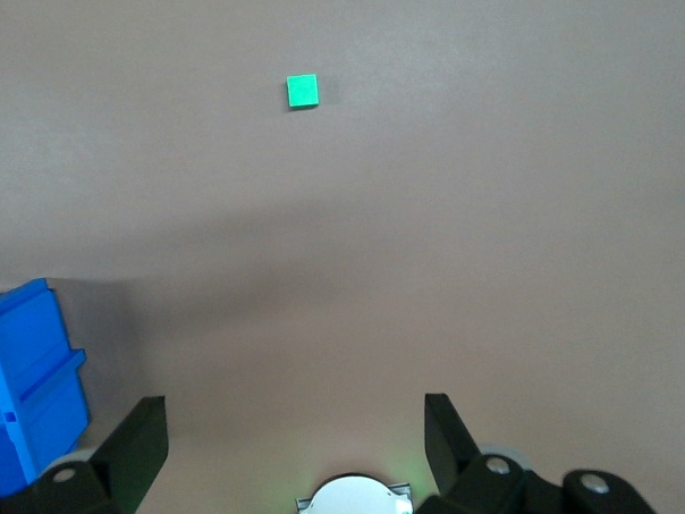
**Question:** How much up or down, in end-effector terms, separates the jaws' aim from the matte green cube at (303, 93)? Roughly is fine. Use a full sentence.
**Answer:** On the wrist cam picture, the matte green cube at (303, 93) is away from where the fingers aim, vertically, by 20 centimeters up.

**Question:** Estimate how far from the lens the matte green cube at (303, 93) is. Roughly is fine. Use a full sentence.
**Answer:** From the lens, the matte green cube at (303, 93) is about 54 centimeters away.

